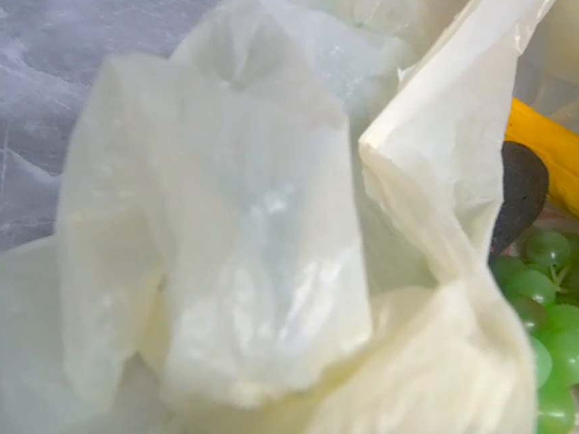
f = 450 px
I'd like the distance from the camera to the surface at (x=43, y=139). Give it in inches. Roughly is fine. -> roughly 8 in
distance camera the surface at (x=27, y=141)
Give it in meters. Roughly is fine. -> roughly 0.21 m
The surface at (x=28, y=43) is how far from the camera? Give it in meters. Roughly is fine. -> roughly 0.24 m
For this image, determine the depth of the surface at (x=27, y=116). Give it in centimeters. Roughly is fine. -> roughly 22 cm
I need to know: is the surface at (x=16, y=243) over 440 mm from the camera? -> no
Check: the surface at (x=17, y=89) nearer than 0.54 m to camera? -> yes
